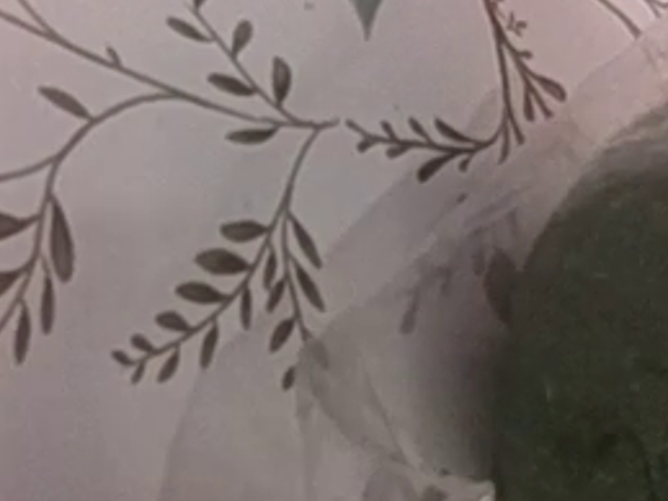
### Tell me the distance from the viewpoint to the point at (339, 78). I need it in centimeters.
11.6cm

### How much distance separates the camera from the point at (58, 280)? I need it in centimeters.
9.0cm

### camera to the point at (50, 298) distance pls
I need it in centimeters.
9.0cm

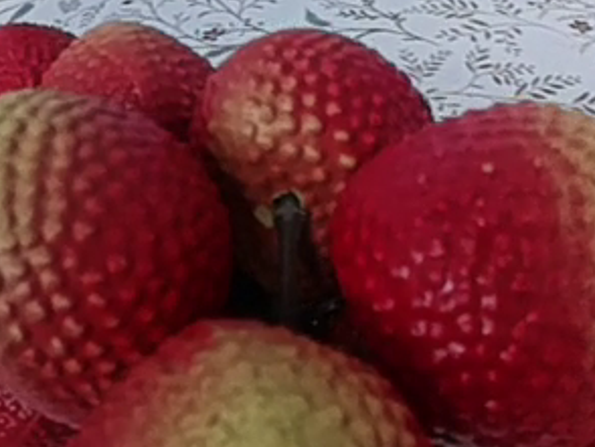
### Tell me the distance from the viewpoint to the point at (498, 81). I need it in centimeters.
42.3cm

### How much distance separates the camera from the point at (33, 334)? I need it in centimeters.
6.2cm

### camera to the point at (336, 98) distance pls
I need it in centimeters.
7.9cm

